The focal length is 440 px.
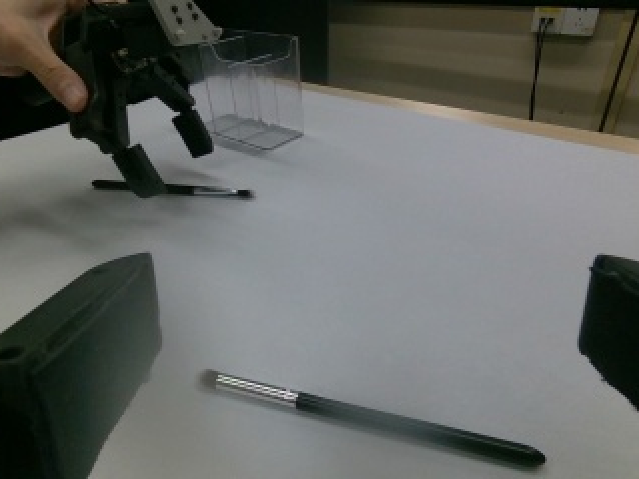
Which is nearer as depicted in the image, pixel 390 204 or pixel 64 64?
pixel 64 64

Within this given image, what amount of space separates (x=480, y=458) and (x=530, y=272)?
13.2 centimetres

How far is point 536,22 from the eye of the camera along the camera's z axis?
1318mm

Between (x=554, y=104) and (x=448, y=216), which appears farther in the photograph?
(x=554, y=104)

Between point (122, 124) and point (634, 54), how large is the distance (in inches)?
58.29

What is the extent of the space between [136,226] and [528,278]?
28.2 cm

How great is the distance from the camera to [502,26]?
1391 millimetres

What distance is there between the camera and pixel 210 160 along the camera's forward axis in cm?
43.4

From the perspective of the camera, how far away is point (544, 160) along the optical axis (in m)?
0.394

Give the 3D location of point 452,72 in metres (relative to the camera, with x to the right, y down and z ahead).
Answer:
(0.482, -0.604, 1.556)

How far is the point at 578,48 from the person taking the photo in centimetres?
129.9

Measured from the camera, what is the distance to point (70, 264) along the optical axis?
30.2 centimetres

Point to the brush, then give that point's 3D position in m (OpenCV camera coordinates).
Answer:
(196, 190), at (-0.105, -0.042, 0.374)

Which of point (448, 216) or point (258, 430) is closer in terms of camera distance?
point (258, 430)

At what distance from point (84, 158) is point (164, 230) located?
19.6cm

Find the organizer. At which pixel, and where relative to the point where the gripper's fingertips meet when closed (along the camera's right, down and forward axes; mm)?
(256, 90), offset (-71, -148, 300)

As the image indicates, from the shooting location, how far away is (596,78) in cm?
131.1

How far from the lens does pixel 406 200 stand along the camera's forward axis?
348 mm

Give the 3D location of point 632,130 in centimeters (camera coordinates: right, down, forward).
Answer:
(98.2, -34.2, 133.0)
